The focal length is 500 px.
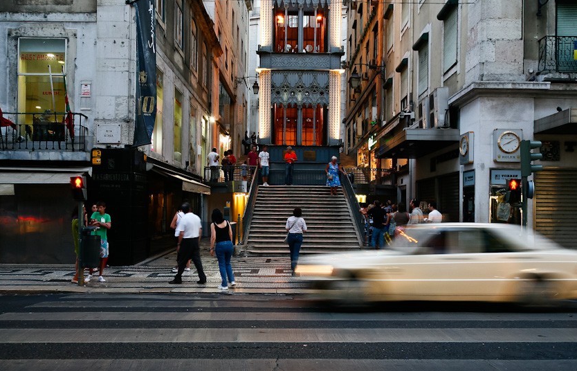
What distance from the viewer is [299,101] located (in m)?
31.5

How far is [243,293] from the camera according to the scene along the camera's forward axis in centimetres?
1060

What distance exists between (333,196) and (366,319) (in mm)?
13989

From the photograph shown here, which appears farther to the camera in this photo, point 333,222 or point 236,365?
point 333,222

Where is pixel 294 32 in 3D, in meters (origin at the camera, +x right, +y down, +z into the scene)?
(0.37, -9.60, 32.01)

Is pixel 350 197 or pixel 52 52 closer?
pixel 52 52

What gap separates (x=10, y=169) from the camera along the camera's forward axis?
14786 mm

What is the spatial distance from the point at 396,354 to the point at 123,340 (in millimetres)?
3359

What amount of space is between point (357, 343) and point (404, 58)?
19819mm

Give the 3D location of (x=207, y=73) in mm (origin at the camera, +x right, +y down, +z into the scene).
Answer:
(-4431, -6140, 27913)

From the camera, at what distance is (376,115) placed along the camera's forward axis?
30320 millimetres

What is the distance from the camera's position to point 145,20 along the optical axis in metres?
15.0

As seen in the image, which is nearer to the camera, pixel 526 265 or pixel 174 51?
pixel 526 265

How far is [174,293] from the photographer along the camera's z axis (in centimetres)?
1065

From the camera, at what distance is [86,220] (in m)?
12.8

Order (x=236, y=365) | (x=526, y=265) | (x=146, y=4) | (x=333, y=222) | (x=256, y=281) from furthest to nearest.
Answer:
1. (x=333, y=222)
2. (x=146, y=4)
3. (x=256, y=281)
4. (x=526, y=265)
5. (x=236, y=365)

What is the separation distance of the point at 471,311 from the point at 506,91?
8932 millimetres

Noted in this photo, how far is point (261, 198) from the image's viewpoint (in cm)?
2135

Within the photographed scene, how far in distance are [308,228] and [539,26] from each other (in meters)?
9.87

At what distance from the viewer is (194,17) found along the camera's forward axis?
24.0 meters

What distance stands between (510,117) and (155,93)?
421 inches

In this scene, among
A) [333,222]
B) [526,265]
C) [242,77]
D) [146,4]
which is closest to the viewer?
[526,265]

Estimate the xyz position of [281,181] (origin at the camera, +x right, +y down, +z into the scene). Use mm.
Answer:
(-421, -257, 29500)
